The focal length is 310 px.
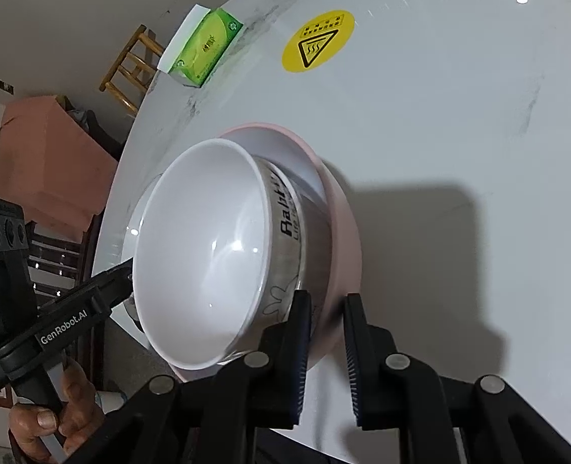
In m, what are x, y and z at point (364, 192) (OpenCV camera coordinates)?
(0.055, -0.027, 0.212)

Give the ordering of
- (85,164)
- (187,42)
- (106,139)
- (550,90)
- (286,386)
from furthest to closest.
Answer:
(106,139) > (85,164) > (187,42) > (550,90) > (286,386)

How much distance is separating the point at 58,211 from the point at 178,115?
202.3 centimetres

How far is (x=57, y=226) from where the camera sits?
2.009 m

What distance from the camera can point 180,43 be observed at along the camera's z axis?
427 mm

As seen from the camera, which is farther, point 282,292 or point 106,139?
point 106,139

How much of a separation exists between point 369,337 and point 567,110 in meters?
0.184

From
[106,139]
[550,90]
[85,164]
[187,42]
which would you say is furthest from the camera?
[106,139]

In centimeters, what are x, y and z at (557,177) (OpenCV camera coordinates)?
(15.3, -3.0, 12.4)

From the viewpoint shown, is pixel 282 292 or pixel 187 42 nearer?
pixel 282 292

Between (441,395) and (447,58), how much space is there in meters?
0.232

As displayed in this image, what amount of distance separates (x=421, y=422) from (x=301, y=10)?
442 millimetres

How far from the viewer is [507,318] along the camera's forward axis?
0.130 m

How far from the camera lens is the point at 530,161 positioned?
0.137m

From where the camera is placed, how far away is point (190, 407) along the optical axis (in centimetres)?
7.0

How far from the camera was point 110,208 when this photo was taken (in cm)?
64.0

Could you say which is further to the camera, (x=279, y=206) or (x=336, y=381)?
(x=336, y=381)

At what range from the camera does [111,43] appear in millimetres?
1291

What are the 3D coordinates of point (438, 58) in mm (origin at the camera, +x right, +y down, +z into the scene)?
(116, -136, 193)

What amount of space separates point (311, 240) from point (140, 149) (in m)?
0.591

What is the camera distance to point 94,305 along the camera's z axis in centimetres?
14.7

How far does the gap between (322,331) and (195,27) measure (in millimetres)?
506

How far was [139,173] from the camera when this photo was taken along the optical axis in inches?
21.60
